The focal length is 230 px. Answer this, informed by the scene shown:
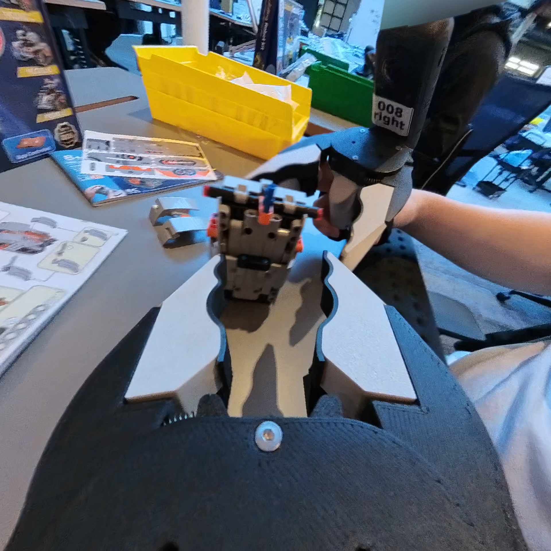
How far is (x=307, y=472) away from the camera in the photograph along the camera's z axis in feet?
0.148

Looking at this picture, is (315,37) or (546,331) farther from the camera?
(315,37)

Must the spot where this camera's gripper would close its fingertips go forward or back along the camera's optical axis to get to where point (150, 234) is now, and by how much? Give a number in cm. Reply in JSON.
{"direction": "forward", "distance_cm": 10.2}

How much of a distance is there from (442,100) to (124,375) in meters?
1.154

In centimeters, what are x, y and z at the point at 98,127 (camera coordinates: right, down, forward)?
(-29.2, -24.3, 38.0)

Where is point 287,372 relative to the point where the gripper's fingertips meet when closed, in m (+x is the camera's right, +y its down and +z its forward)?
(0.010, 0.095, 0.039)

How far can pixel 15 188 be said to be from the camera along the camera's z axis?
0.250m

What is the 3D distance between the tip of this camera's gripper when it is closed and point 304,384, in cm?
11.2

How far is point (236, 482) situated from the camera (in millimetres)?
44

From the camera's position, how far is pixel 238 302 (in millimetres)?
225

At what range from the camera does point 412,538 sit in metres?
0.038

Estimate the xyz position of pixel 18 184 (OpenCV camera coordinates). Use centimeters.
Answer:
(-28.3, -10.0, 25.5)

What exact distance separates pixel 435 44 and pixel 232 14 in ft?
18.262

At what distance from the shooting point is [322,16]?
467.1cm

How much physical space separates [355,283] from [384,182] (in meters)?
0.138

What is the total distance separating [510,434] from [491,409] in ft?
0.064

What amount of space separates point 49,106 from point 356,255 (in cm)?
39.2

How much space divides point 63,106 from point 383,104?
37.5 centimetres

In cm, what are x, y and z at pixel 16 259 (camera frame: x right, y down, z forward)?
(-22.0, -1.4, 19.6)

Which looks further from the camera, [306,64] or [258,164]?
[306,64]

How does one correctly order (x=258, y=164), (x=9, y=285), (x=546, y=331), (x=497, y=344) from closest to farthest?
(x=9, y=285), (x=258, y=164), (x=546, y=331), (x=497, y=344)

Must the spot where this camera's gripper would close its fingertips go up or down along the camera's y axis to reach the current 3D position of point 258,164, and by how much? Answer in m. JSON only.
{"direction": "up", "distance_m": 0.196}

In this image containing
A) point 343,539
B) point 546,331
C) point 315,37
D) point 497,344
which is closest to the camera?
point 343,539

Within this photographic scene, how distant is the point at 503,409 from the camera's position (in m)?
0.201

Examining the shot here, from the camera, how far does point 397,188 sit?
0.194 meters

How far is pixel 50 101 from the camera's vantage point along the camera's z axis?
0.273m

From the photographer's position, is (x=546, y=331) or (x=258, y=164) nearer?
(x=258, y=164)
